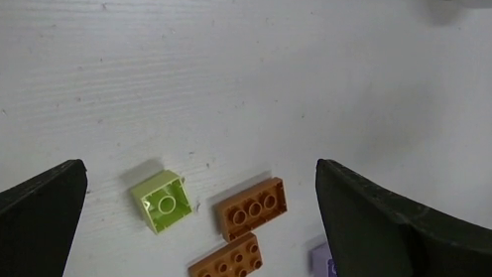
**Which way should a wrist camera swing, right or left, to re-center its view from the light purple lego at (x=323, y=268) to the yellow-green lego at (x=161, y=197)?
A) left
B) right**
A

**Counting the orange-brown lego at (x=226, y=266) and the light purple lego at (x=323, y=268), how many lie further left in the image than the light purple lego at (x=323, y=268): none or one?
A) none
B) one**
B

